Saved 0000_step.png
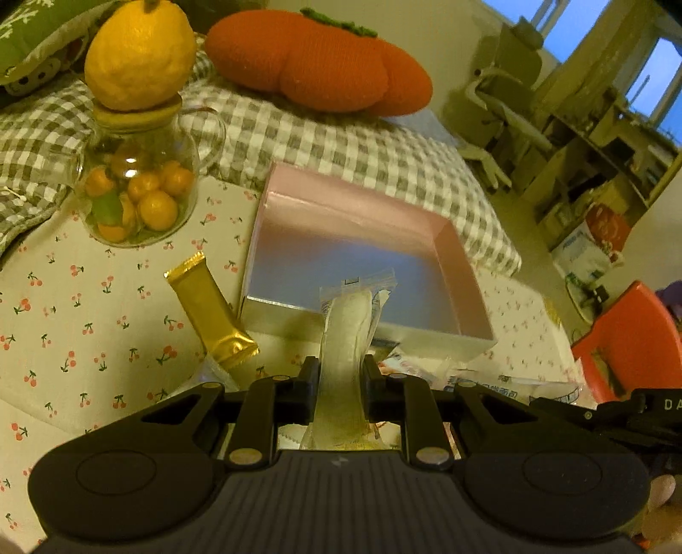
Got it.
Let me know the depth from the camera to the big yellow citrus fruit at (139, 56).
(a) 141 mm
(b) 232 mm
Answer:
a
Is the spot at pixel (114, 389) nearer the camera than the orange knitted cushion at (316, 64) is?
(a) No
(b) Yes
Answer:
b
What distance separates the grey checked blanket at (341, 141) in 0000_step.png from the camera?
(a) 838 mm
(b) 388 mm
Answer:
b
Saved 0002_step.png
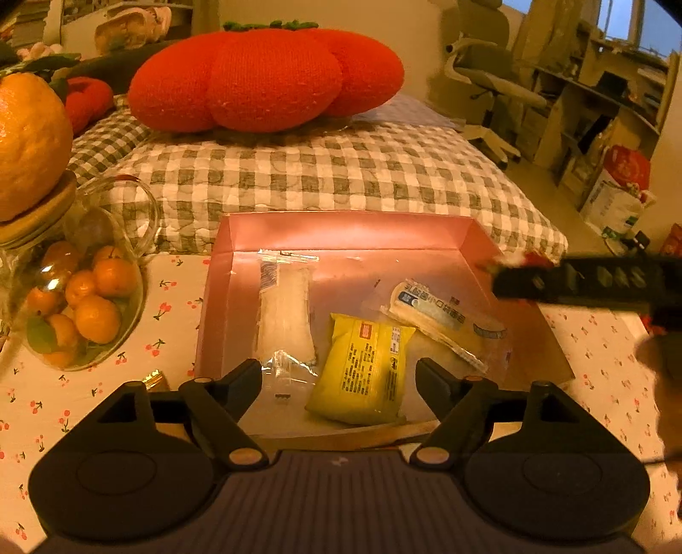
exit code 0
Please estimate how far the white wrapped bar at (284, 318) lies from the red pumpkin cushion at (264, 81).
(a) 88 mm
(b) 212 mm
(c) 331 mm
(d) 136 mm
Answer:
b
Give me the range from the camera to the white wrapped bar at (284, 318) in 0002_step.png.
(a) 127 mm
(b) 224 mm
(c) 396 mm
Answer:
b
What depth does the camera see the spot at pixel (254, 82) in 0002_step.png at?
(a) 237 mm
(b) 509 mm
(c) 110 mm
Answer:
a
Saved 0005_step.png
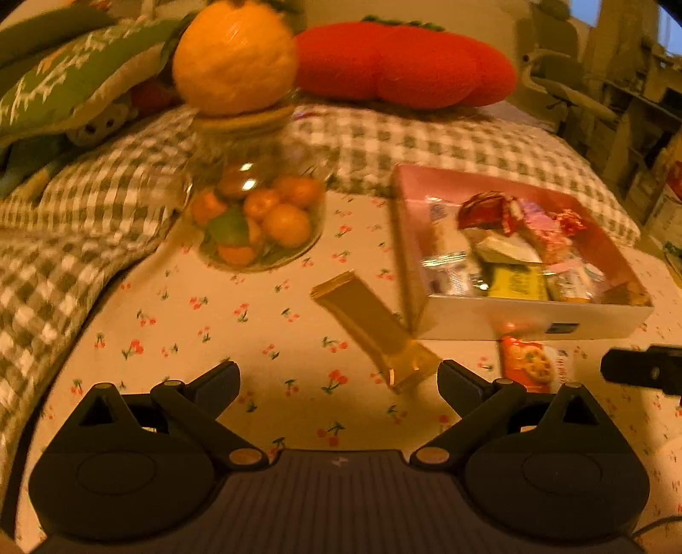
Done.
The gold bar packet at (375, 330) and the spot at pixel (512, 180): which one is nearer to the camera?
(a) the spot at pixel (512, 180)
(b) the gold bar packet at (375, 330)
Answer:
b
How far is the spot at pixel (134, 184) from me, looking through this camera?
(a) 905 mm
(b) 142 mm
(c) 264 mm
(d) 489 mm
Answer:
c
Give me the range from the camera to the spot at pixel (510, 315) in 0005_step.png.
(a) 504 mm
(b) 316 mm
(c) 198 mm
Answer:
c
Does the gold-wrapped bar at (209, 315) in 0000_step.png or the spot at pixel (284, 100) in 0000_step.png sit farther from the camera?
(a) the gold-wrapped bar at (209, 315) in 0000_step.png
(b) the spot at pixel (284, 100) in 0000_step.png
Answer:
b
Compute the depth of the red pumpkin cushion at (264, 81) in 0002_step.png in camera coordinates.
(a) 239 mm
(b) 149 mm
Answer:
a
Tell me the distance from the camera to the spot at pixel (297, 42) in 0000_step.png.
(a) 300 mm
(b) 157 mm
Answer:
a
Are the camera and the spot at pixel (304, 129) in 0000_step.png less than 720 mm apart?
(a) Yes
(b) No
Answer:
a
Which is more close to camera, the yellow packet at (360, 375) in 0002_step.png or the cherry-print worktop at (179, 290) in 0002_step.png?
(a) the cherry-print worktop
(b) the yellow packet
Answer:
b
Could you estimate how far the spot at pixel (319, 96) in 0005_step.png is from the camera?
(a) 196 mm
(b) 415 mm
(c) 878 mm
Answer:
b
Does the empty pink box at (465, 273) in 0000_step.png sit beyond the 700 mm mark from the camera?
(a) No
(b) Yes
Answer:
a
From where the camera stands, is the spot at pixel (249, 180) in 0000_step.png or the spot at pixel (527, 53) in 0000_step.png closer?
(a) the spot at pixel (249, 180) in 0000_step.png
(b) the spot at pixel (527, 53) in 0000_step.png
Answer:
a
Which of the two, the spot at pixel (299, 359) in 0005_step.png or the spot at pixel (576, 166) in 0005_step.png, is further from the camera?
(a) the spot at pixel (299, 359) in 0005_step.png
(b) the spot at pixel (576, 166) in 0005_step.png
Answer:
b
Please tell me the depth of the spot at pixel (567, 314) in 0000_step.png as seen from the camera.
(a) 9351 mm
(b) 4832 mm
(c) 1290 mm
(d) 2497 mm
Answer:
c
